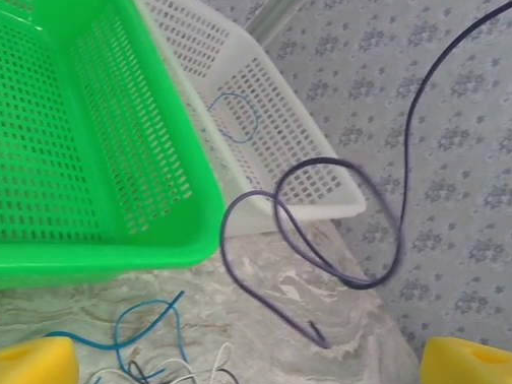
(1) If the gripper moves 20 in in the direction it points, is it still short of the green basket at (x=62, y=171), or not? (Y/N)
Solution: N
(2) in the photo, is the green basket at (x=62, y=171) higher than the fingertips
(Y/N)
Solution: Y.
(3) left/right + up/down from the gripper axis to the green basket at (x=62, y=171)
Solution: It's 6.2 in left and 1.7 in down in the gripper's frame.
